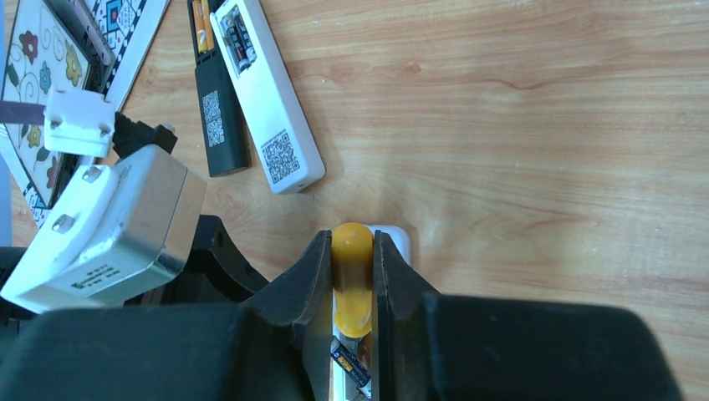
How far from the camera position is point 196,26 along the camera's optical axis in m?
0.287

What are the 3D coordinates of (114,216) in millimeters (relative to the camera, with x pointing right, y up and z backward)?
(-67, -5, -101)

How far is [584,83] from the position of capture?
0.161 meters

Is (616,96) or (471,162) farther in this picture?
(471,162)

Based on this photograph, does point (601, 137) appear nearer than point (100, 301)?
No

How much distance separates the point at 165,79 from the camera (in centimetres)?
33.5

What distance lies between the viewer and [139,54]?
1.159 ft

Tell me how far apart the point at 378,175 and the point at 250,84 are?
0.364ft

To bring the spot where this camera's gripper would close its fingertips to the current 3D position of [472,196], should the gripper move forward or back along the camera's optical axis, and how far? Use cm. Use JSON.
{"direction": "forward", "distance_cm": 4.1}

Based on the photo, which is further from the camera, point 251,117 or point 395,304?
point 251,117

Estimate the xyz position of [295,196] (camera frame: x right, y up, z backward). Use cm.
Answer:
(-3.9, 0.1, -25.6)

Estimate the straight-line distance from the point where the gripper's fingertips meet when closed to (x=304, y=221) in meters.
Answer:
0.106

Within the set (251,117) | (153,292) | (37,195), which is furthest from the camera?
(37,195)

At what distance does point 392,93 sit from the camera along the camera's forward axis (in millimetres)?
212

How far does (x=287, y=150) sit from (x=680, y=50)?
7.73 inches

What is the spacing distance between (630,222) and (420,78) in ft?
0.405

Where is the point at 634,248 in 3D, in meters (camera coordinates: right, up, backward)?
(0.123, -0.022, -0.154)

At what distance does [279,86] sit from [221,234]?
110 millimetres

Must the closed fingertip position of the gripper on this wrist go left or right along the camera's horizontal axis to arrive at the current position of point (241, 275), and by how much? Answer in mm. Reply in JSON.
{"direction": "left", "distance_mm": 52}

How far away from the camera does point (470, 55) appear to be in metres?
0.187

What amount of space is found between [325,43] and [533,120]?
13.8 centimetres

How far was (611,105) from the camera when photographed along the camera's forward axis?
15.6 centimetres

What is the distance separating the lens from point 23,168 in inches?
18.68

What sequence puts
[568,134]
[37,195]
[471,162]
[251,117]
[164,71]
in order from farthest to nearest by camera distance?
[37,195], [164,71], [251,117], [471,162], [568,134]

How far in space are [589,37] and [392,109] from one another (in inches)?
3.93

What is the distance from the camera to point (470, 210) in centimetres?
19.1

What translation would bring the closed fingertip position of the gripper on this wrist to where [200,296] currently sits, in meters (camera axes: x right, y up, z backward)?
(-0.059, -0.024, -0.003)
